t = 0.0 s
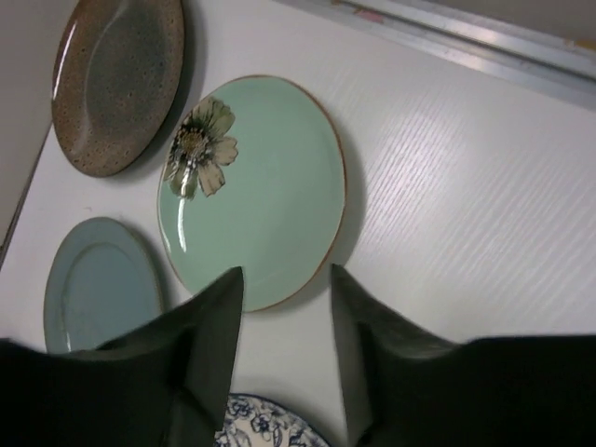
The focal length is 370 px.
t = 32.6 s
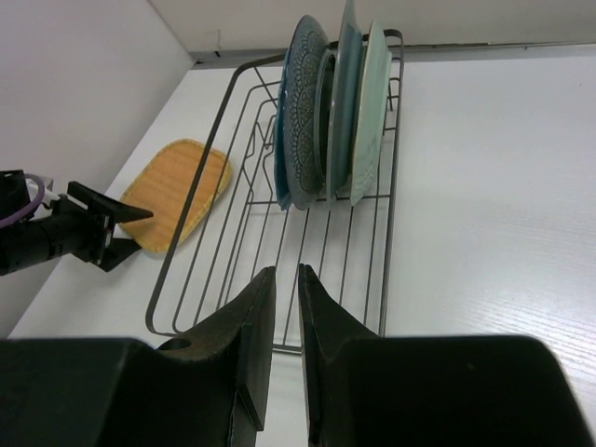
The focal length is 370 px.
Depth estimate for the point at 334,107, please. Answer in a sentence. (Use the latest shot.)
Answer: The distance from the camera to the point at 334,107 is 30.6 cm.
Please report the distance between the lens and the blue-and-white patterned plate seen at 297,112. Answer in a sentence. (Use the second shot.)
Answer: Relative to the camera, the blue-and-white patterned plate seen at 297,112 sits at a depth of 33.6 cm.
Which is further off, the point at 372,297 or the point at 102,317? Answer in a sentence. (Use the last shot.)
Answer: Comparing how far the point at 372,297 and the point at 102,317 are from the camera, the farther is the point at 102,317.
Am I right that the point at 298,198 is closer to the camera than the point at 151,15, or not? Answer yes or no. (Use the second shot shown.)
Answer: Yes
